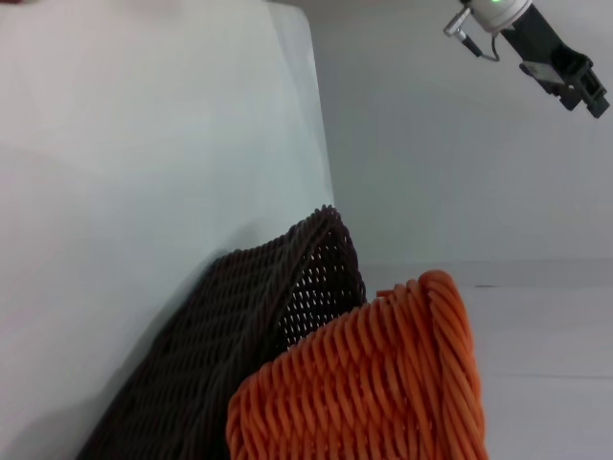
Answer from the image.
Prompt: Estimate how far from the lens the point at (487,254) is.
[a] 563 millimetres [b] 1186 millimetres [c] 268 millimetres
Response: [b]

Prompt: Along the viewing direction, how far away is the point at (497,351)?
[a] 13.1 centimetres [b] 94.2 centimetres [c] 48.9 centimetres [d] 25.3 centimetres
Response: [b]

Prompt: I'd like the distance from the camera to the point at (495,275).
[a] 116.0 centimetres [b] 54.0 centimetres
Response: [a]

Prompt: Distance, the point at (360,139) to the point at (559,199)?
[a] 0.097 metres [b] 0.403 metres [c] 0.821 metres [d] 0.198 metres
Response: [b]

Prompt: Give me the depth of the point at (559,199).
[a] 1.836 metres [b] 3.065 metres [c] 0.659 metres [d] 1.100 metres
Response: [d]

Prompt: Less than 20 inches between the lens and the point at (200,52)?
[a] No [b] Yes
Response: [b]

